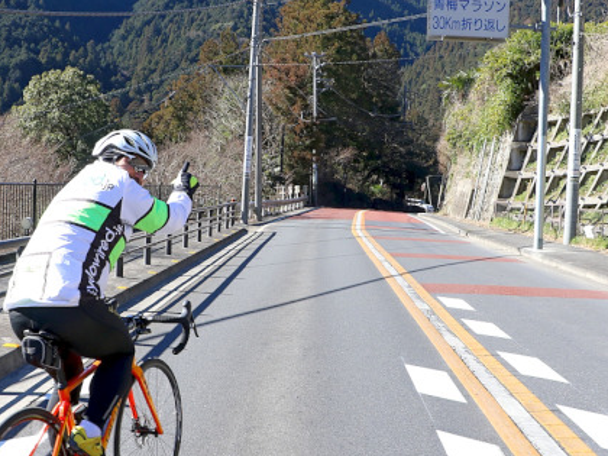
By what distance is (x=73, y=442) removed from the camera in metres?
3.68

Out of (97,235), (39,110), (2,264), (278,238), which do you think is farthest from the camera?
(39,110)

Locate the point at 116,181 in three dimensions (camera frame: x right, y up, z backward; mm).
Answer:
(-811, 200, -3768)

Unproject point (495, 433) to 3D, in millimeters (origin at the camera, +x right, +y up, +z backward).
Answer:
(1270, -1364, -5847)

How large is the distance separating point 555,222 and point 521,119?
43.3ft

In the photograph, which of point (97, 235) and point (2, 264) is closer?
point (97, 235)

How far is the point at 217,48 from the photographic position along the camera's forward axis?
75.9 m

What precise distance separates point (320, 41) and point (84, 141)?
983 inches

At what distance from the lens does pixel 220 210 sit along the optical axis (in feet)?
89.6

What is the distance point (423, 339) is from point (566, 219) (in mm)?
15416

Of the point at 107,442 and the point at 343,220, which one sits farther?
the point at 343,220

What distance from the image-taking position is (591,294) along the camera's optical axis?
14.3m

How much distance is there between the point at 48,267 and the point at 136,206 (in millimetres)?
460

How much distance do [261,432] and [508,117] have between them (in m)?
37.8

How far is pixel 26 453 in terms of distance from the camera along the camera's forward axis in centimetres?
342

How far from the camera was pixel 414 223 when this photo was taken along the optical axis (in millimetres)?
40715

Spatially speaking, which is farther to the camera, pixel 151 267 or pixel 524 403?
pixel 151 267

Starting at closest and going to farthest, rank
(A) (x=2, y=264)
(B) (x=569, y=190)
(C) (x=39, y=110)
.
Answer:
(A) (x=2, y=264) → (B) (x=569, y=190) → (C) (x=39, y=110)

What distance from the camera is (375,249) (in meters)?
22.2

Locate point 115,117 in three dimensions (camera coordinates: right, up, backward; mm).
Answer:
(-13995, 8147, -64598)

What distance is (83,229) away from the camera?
3683mm

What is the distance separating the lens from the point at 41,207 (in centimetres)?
1713

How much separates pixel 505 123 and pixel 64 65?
4381 cm
